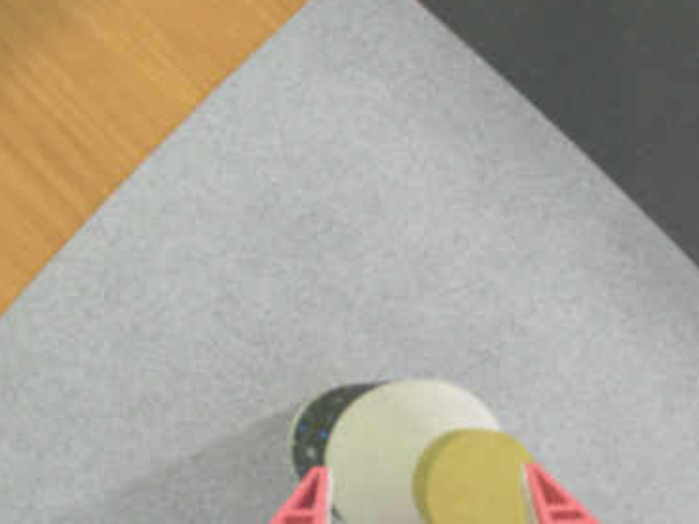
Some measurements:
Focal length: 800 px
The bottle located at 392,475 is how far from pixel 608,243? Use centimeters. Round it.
~23 centimeters

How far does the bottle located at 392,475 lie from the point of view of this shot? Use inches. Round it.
~8 inches

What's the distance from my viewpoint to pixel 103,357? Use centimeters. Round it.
~34 centimeters

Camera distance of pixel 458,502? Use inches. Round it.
~7 inches

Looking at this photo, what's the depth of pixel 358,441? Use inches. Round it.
~9 inches

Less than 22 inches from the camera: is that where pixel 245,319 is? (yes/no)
Yes

